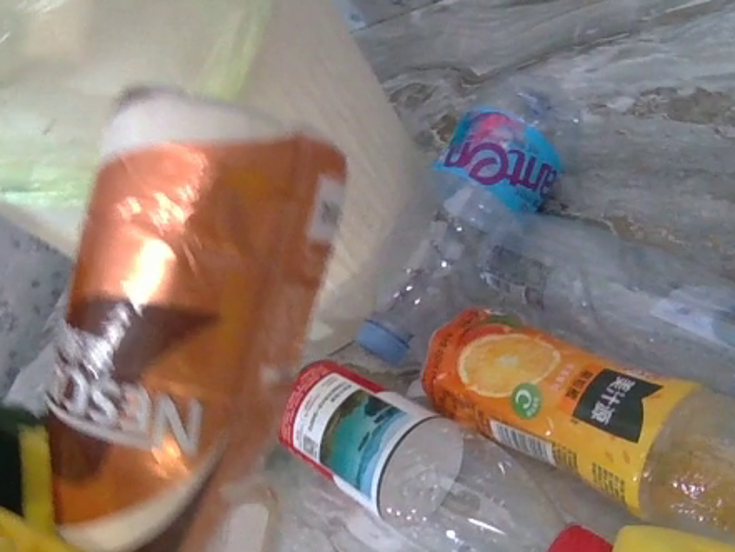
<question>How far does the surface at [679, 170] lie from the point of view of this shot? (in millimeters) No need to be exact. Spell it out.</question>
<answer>Four hundred four millimetres</answer>
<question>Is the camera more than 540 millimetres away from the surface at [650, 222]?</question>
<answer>No</answer>
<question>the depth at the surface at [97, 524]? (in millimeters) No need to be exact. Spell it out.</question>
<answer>One hundred thirty-nine millimetres</answer>
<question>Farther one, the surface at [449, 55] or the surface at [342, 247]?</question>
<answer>The surface at [449, 55]</answer>
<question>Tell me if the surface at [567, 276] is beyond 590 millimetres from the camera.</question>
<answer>No</answer>
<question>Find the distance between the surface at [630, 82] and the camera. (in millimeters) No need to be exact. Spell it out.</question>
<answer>Four hundred sixty-four millimetres</answer>
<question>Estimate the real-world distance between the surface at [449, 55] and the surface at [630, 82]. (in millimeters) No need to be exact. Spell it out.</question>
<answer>One hundred eighty-two millimetres</answer>
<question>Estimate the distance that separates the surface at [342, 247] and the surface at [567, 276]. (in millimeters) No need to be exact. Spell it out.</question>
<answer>One hundred thirty-five millimetres</answer>
